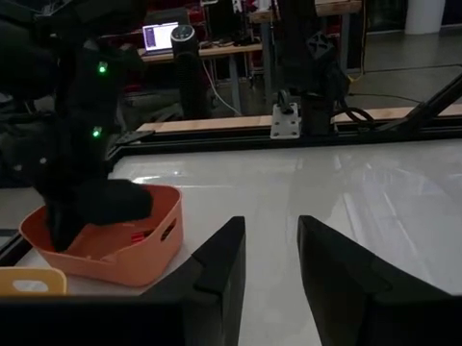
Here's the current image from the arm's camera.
Query: In the end effector frame, what up/down move lines me up with the red tray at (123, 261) in mm? Roughly is fine.
Result: down: 115 millimetres
Query: Robot, how far forward along the approach axis is the red tray from your fingertips in mm? Roughly is fine.
Result: 143 millimetres
Query: Quick one: lateral offset from the jaws to the red tray in mm? Roughly is fine.
Result: left: 118 millimetres
